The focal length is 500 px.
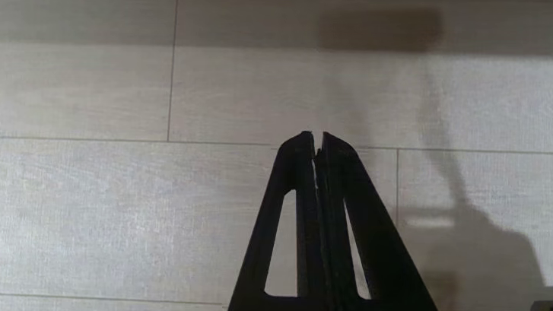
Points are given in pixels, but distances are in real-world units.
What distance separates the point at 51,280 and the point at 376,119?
450mm

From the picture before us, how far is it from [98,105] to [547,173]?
0.567 metres

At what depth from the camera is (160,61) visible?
0.636 m

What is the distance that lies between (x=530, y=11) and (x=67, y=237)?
25.53 inches

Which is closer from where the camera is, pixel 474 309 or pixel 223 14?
pixel 474 309

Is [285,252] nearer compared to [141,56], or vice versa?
[285,252]

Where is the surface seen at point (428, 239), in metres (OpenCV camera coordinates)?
(0.185, 0.101, 0.598)

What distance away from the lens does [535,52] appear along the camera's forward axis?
625mm

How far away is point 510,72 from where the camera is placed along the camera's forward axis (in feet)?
2.044

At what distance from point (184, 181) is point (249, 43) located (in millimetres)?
194

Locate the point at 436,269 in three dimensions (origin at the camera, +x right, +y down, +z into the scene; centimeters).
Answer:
(19.3, 13.7, 59.3)

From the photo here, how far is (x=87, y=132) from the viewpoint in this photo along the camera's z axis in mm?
626

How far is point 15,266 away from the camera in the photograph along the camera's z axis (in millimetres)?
604

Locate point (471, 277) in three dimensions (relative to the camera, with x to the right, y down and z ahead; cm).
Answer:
(23.5, 14.7, 59.1)

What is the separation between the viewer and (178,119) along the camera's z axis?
62.6cm

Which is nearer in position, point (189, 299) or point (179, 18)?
point (189, 299)

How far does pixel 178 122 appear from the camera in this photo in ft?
2.051

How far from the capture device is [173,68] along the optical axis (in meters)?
0.635

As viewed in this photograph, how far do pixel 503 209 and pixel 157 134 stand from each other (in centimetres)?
43.7

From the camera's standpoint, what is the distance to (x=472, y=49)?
628 millimetres

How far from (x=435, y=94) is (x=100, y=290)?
1.576 ft
